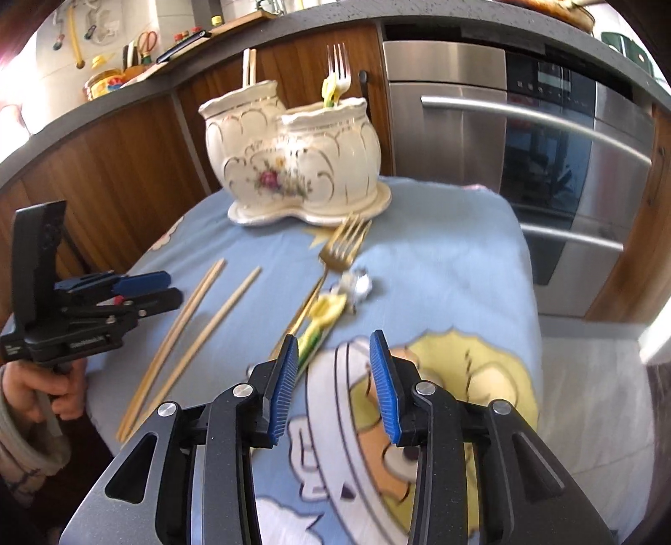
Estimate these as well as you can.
closer one? the spot at (140, 183) / the spot at (407, 185)
Answer: the spot at (407, 185)
Estimate the camera's range to the spot at (417, 342). No need to be exact.
Answer: about 6 inches
What's the distance from my viewpoint to the spot at (193, 235)? No need to be exact.
Answer: about 11 inches
The spot at (464, 195) vs the spot at (530, 138): is the first one farther from the camera?
Answer: no
Tell me how far into the scene the spot at (193, 112) sits, measured from the camera. No need to be exact.
Answer: about 18 inches
distance from the spot at (193, 112) to the spot at (193, 235)? No need to be exact.
Answer: about 15 inches
